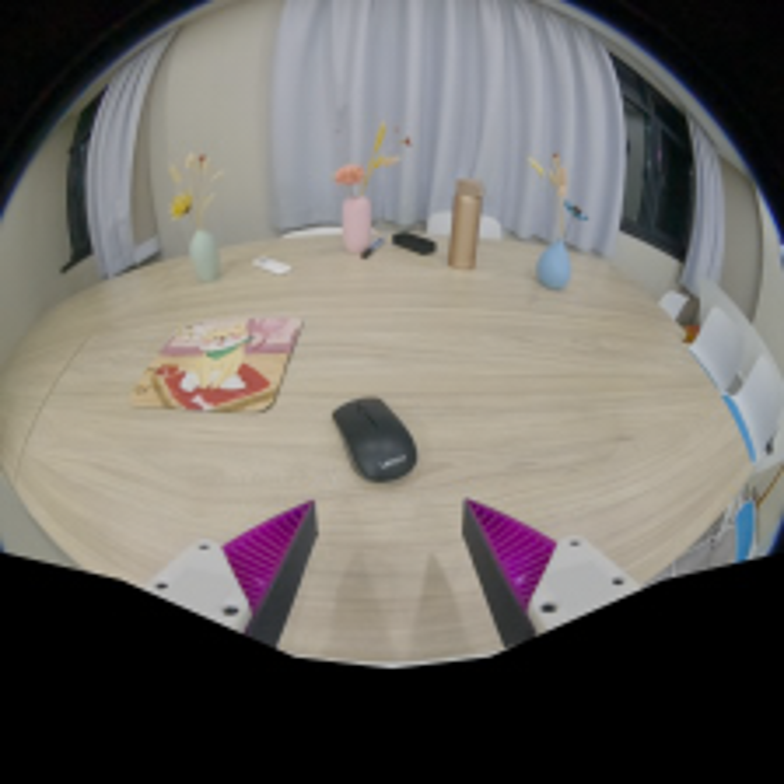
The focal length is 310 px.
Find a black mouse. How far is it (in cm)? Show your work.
Location: (379, 446)
Endpoints: (351, 451), (401, 426)
Apparent size = √((401 − 351)² + (451 − 426)²) = 56 px
Actual size ≈ 5.2 cm
Depth = focal length × actual size ÷ apparent size = 310 × 5.2 ÷ 56 = 28.8 cm
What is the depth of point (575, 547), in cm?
8.9
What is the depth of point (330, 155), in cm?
94.8
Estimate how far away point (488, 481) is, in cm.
28.0
